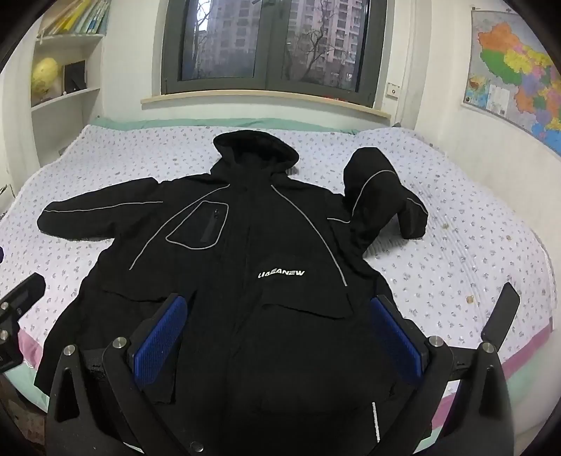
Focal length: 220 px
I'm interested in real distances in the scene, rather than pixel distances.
The direct distance between the point at x=158, y=84 and the point at x=194, y=95 works out to 270 mm.
The image puts the point at x=158, y=84 at a depth of 919 mm.
The camera is separated from the point at x=307, y=120 by 1133 mm.
Seen from the camera, the point at x=194, y=95 lies at a depth of 1009 mm.
The estimated depth of the point at x=296, y=115 from the camera is 1120 mm.
